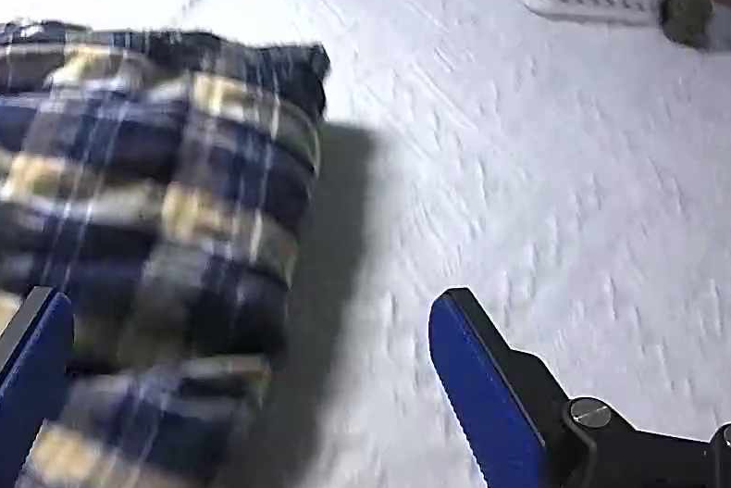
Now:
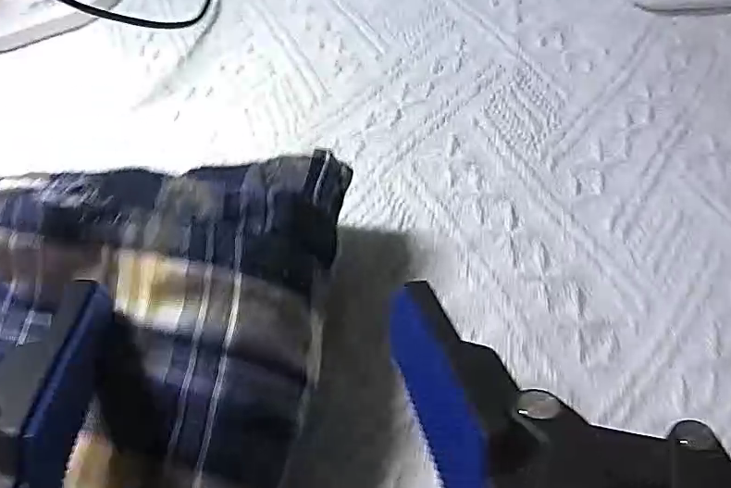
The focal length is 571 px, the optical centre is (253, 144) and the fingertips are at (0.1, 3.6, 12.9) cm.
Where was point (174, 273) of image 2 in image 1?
[237, 89]
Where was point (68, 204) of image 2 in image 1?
[166, 39]
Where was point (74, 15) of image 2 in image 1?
out of view
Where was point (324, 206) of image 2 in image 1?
[319, 75]
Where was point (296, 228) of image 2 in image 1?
[306, 81]
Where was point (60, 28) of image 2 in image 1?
out of view
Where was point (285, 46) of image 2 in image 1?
[268, 5]
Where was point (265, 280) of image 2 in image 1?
[295, 105]
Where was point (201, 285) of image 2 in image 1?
[254, 99]
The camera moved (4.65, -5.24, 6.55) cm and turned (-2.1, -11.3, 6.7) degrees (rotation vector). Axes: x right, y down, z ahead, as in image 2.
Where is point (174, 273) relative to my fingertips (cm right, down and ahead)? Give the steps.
Match in image 1: (237, 89)
Lens distortion: small
Without the rotation = (237, 89) rotated by (2.1, 11.3, -6.7) degrees = (343, 63)
Disparity in y = 63 - 273 = -210 px
Pixels from centre = 63 - 144 = -81 px
Depth = (focal length * move down - pixels from centre * move ahead) / disparity = (571 * (-5.24) - (-81) * 6.55) / (-210) = (-2992.04 - (-530.55)) / (-210) = -2461.49 / (-210) = 11.7 cm
Right of the camera = (x - centre x) * depth / focal length = (174 - 253) * 11.7 / 571 = -1.6 cm
Down from the camera = (y - centre y) * depth / focal length = (273 - 144) * 11.7 / 571 = 2.6 cm
From the fingertips = (right, down, depth) - fingertips = (-1.6, 2.6, 11.7) - (0.1, 3.6, 12.9) = (-1.7, -1.0, -1.2) cm
Would the fingertips close on that exact spot? maybe
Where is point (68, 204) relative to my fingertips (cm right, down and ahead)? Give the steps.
Match in image 1: (166, 39)
Lens distortion: small
Without the rotation = (166, 39) rotated by (2.1, 11.3, -6.7) degrees = (266, 23)
Disparity in x = 266 - 68 = 198 px
Pixels from centre = 266 - 253 = 13 px
Depth = (focal length * move right - pixels from centre * move ahead) / disparity = (571 * 4.65 - 13 * 6.55) / 198 = (2655.15 - 85.15) / 198 = 2570 / 198 = 13.0 cm
Right of the camera ≈ -4.4 cm
Down from the camera ≈ 1.4 cm
From the fingertips = (right, down, depth) - fingertips = (-4.4, 1.4, 13.0) - (0.1, 3.6, 12.9) = (-4.5, -2.2, 0.1) cm
Would the fingertips close on that exact spot? no
